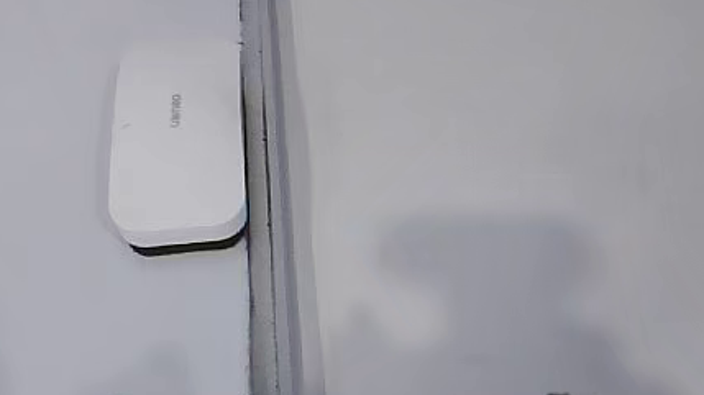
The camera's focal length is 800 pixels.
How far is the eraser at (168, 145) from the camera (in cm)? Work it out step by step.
Real span ≈ 6.3 cm
Endpoints: (110, 145), (243, 145)
Span in the image = 243 - 110 = 133 px
Depth = focal length * real span / span in the image = 800 * 6.3 / 133 = 37.9 cm
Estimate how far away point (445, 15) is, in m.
0.493
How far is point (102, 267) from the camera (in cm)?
37.6
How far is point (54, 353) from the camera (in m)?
0.348
